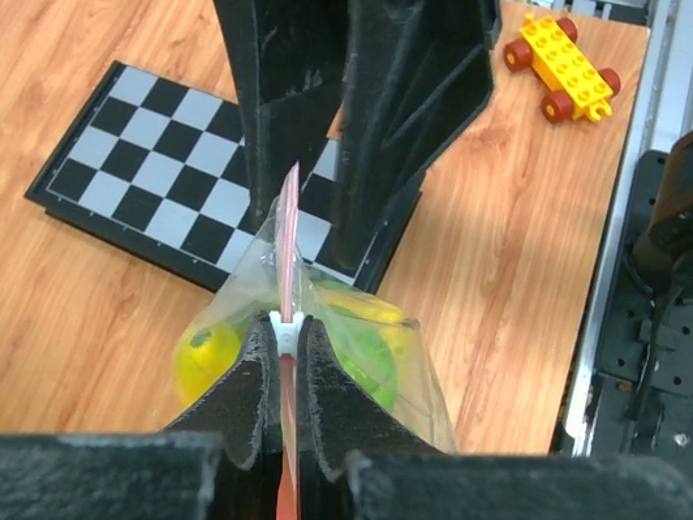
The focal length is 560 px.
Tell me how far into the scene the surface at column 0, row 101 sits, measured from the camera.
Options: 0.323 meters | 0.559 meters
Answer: 0.559 meters
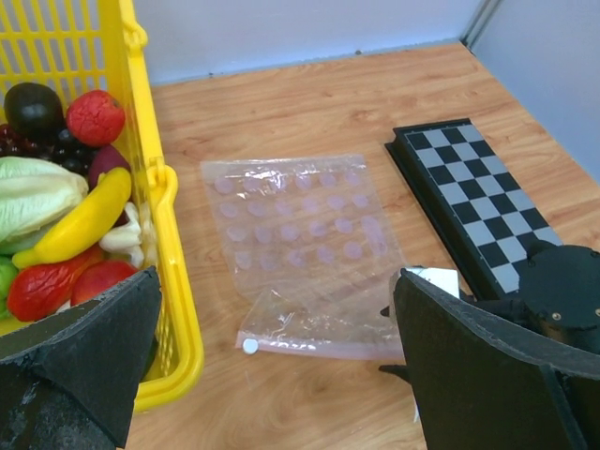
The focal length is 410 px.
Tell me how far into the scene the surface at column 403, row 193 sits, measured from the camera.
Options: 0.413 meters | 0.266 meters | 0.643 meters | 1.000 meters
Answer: 0.643 meters
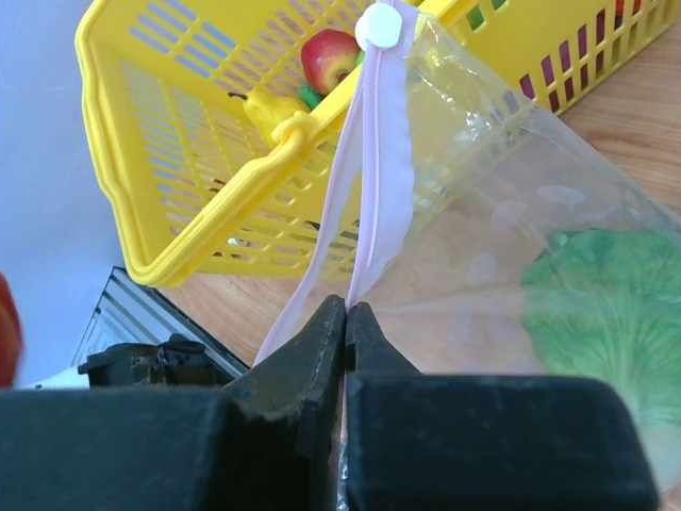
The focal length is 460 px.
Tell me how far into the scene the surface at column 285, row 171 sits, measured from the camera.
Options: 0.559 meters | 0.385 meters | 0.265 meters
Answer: 0.265 meters
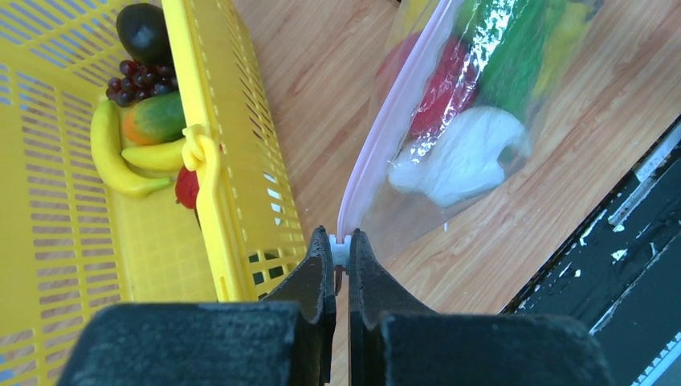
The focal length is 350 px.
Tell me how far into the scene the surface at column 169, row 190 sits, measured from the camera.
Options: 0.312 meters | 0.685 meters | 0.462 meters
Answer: 0.462 meters
